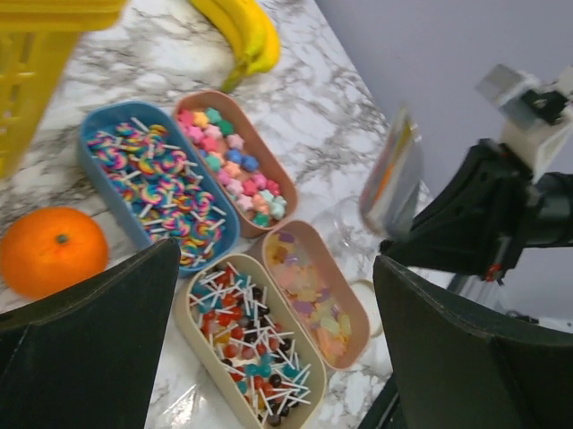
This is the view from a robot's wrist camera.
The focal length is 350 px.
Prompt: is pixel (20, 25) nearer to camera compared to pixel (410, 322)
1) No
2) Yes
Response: 1)

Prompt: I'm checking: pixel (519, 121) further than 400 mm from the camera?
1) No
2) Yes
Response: 1)

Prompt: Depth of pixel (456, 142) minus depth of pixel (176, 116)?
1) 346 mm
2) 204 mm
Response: 1)

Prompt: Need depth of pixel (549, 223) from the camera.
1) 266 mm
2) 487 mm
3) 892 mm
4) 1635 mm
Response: 1)

